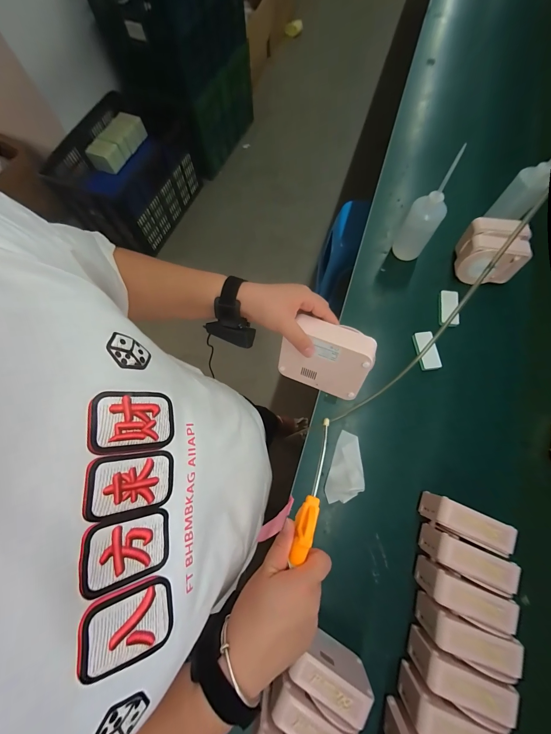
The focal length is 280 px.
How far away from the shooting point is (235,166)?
5.533ft

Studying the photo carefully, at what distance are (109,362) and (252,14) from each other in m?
2.382

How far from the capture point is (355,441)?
612 millimetres

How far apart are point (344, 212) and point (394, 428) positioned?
36.35 inches

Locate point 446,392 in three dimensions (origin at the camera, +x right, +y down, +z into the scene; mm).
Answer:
(406, 61, 671)

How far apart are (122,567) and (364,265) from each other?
839 mm

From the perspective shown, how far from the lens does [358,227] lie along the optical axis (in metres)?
1.056

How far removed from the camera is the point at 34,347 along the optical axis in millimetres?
166

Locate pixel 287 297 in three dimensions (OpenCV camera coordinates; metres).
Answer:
(0.016, -0.094, 0.382)

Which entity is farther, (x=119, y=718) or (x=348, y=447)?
(x=348, y=447)

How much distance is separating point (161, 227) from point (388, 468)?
1.629 meters

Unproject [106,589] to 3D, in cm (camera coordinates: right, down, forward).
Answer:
(-10.4, 13.6, 17.3)

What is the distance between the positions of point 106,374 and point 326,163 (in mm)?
2012

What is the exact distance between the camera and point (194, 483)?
0.744 feet

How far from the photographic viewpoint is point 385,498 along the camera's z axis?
60.4 cm

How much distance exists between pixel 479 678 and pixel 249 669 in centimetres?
41.4

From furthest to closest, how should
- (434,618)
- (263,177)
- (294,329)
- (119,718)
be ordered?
(263,177)
(434,618)
(294,329)
(119,718)

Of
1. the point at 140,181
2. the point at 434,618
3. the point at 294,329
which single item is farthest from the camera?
the point at 140,181

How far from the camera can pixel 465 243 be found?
69.1 cm

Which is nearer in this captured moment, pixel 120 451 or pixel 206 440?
pixel 120 451

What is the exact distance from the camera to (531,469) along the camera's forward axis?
1.951ft

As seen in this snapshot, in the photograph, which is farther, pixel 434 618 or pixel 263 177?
pixel 263 177

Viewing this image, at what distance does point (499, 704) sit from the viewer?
1.318ft
